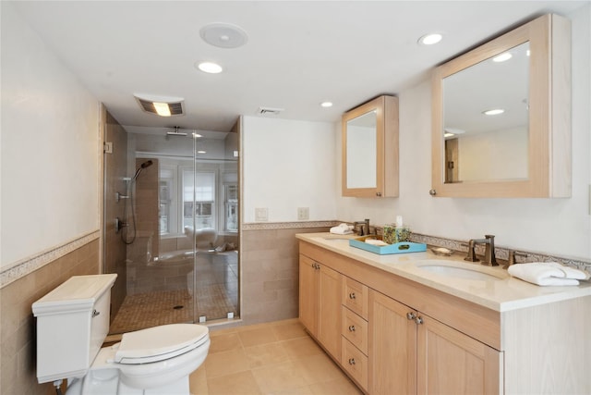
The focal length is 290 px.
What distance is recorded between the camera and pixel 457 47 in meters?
1.54

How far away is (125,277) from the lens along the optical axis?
315 centimetres

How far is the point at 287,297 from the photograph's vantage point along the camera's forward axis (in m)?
3.04

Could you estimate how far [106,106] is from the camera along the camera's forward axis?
257 centimetres

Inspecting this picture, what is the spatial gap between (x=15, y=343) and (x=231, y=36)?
1723 mm

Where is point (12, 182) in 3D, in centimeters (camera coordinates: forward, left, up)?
(122, 120, 6)

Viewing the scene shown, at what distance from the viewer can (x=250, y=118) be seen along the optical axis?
9.57ft

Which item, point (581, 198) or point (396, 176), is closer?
point (581, 198)

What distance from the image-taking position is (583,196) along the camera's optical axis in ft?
4.04

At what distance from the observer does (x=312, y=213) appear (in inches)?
124

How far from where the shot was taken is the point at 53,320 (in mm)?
1362

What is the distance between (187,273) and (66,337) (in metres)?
1.80

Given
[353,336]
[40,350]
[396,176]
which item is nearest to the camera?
[40,350]

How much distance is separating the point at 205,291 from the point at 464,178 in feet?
8.85

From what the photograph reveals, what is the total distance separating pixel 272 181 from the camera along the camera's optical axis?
2998 mm

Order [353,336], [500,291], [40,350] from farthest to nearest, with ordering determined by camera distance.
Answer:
1. [353,336]
2. [40,350]
3. [500,291]

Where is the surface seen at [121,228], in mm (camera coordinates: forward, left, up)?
(3029, 1833, -321)

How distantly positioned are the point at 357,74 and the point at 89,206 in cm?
225

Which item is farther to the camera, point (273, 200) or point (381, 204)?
point (273, 200)

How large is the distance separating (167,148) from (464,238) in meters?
2.89

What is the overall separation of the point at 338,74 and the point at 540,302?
63.2 inches

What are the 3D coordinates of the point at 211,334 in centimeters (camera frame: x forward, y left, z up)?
(275, 81, -131)

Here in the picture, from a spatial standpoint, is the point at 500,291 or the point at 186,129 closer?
the point at 500,291
